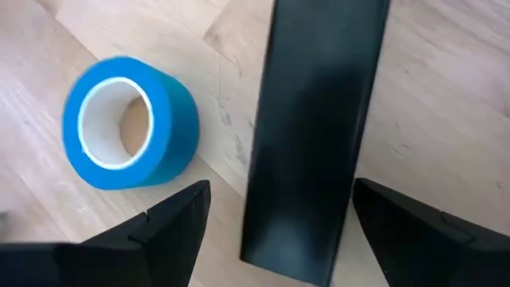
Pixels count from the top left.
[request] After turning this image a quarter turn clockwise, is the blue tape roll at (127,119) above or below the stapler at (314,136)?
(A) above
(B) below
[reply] (A) above
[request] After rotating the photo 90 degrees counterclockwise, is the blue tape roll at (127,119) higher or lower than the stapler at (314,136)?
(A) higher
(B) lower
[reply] (B) lower
